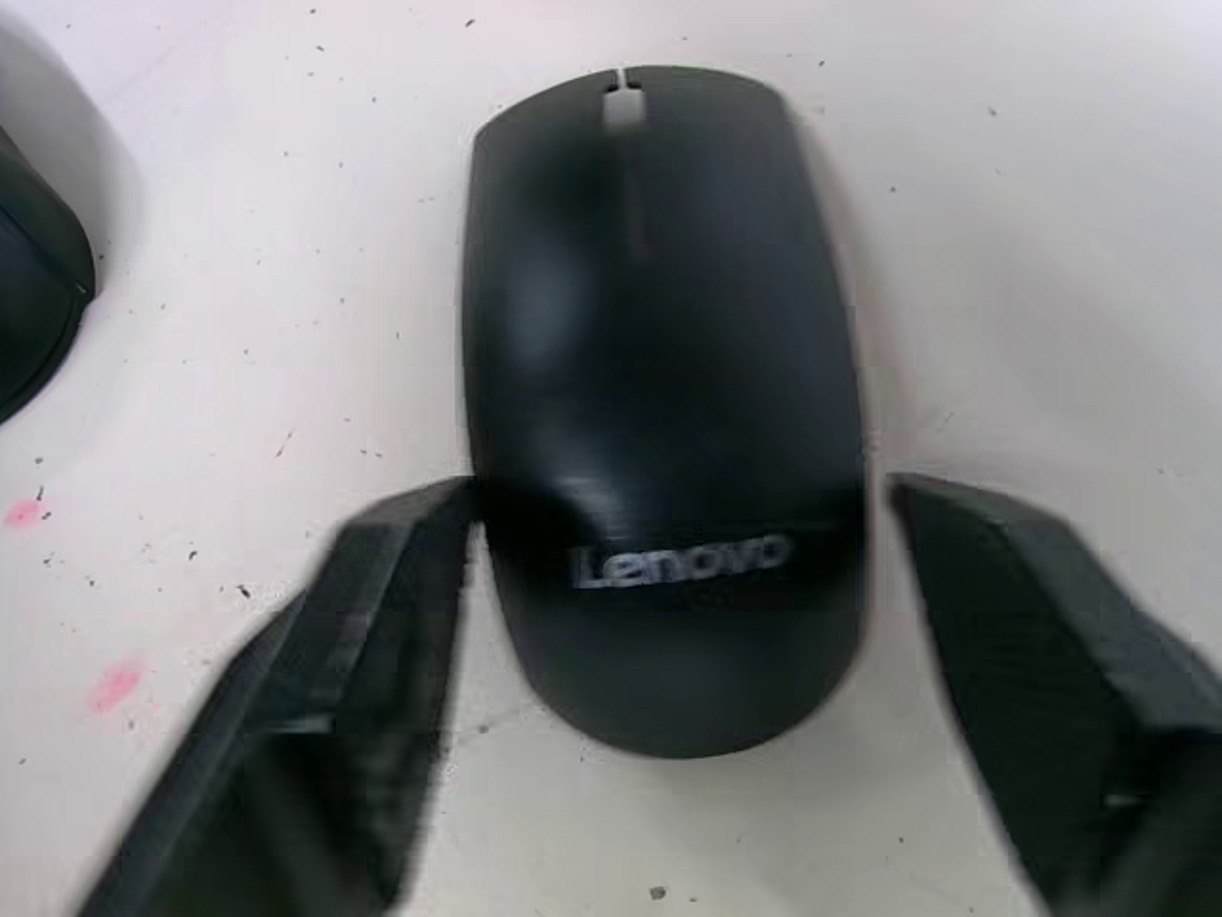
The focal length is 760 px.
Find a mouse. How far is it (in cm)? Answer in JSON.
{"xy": [659, 367], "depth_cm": 9.9}
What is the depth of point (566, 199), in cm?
11.2
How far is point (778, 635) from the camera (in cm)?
9.4
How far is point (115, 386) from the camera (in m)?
0.14
